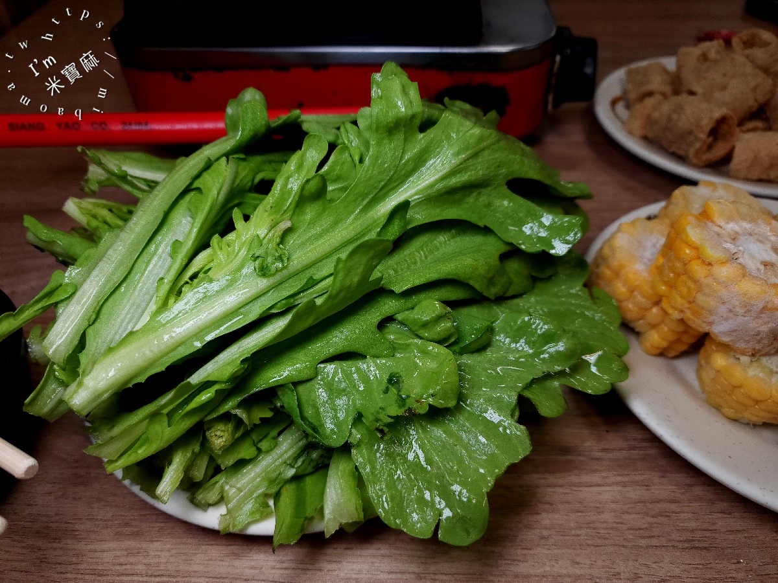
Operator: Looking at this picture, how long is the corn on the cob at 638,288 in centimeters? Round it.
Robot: 7 cm
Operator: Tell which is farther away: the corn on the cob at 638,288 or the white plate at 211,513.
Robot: The corn on the cob
